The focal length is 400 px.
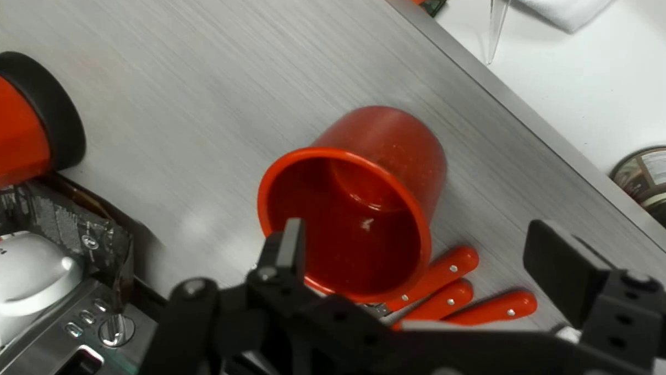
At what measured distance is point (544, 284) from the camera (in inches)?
5.77

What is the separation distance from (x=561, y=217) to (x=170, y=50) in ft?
0.936

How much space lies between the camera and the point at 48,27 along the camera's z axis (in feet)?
1.108

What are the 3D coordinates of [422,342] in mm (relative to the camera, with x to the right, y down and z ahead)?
(19, 32, 84)

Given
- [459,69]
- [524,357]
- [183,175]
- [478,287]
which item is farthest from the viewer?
[183,175]

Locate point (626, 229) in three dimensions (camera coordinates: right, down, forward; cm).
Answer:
(16.3, 2.3, 22.3)

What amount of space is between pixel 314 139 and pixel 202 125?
99 mm

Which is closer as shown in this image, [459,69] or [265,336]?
[265,336]

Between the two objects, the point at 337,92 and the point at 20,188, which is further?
the point at 20,188

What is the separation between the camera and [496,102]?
0.219 m

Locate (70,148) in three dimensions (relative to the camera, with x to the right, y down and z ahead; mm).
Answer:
(-250, -37, 386)

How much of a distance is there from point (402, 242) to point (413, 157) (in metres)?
0.060

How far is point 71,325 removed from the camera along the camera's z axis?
0.414m

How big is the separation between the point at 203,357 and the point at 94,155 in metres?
0.385

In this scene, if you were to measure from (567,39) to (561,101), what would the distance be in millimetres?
53

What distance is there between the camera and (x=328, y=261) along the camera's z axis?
241 mm

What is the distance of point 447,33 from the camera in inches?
8.67

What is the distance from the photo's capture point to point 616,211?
8.70 inches

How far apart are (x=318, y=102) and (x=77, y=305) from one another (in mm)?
356

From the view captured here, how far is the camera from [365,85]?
0.246 m

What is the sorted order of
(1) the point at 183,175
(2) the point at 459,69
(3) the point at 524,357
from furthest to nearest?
1. (1) the point at 183,175
2. (2) the point at 459,69
3. (3) the point at 524,357

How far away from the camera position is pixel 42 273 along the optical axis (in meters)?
0.441
